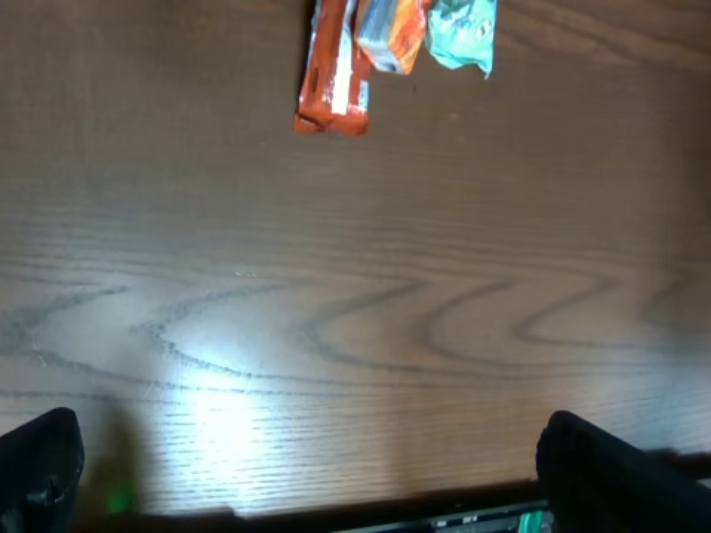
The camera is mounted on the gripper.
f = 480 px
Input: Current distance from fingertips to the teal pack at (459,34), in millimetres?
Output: 289
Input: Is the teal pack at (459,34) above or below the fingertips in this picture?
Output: above
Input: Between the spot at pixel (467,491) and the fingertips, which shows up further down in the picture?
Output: the spot at pixel (467,491)
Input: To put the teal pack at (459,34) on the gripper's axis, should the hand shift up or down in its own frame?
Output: up
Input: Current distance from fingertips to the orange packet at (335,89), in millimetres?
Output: 258
